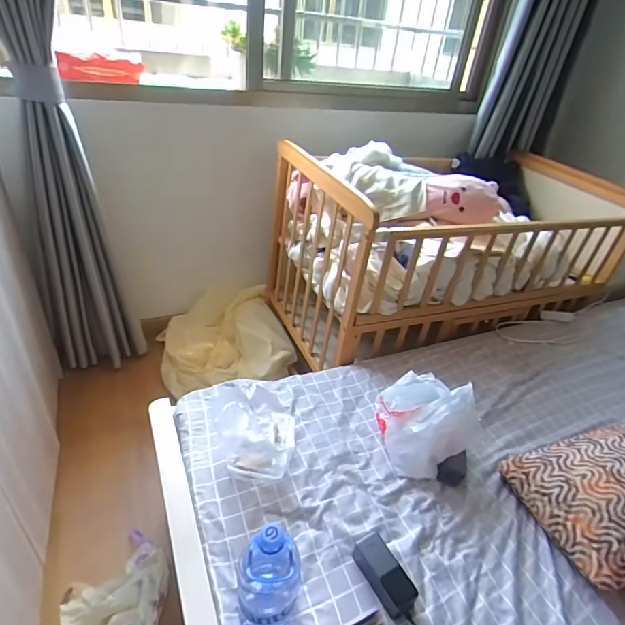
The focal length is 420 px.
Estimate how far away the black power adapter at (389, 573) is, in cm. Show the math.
Opposite edges: (358, 540), (414, 624)
True span ≈ 18.9 cm
Span in the image = √((414 − 358)² + (624 − 540)²) = 101 px
Distance = focal length × true span / span in the image = 420 × 18.9 / 101 = 78.6 cm
